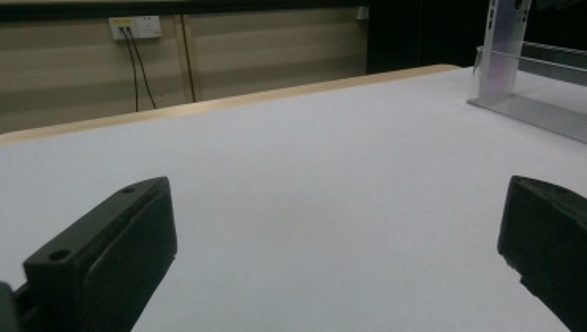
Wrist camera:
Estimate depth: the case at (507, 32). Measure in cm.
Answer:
42.5
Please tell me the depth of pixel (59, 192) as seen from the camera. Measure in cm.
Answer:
27.4
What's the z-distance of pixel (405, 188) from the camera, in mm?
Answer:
279
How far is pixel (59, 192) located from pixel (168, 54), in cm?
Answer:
123.4
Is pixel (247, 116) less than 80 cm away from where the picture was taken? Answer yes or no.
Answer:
yes
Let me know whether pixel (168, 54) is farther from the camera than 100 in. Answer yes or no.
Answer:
no
